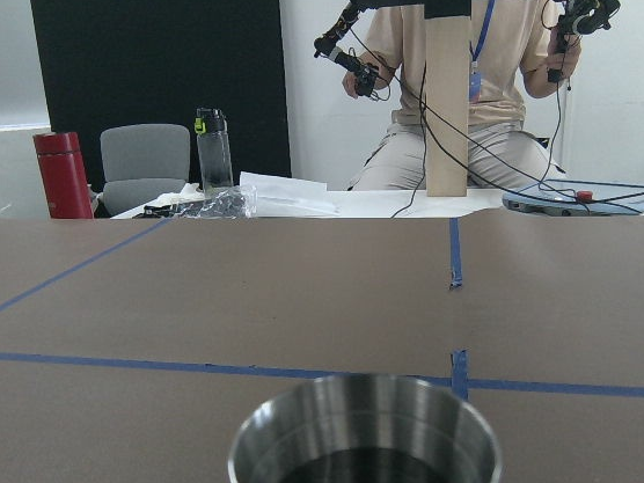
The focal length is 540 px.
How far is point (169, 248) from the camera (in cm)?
63.8
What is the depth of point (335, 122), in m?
2.546
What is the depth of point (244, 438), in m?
0.105
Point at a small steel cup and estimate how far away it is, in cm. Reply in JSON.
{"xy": [357, 455], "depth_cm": 12.0}
